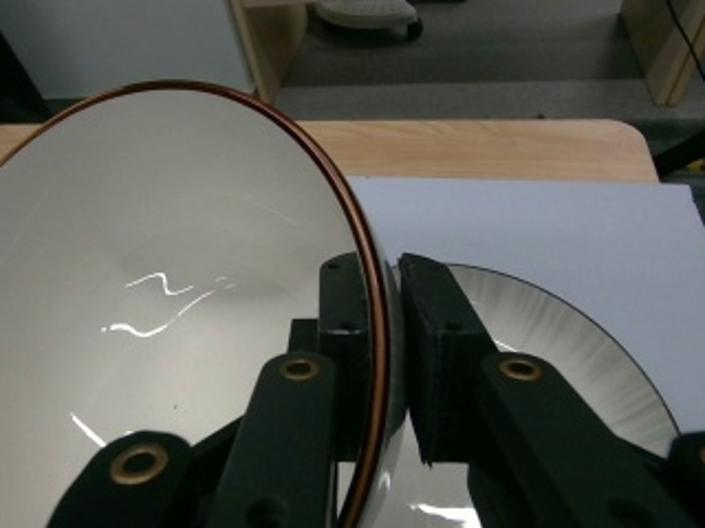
From the viewpoint of this photo, point (437, 73) is 1.5 m away.
From the viewpoint of this photo, point (644, 223) is 0.3 m away.
From the viewpoint of this photo, point (695, 144) is 1.0 m away.
From the viewpoint of this photo, point (388, 73) is 1.6 m away.
From the viewpoint of this photo, point (534, 108) is 1.4 m away.
From the viewpoint of this photo, point (340, 58) is 1.7 m away.
A string stretched from point (459, 390) to point (388, 73) would measure 1.6 m.
Between point (644, 223) and point (340, 58), the distance is 1.6 m.
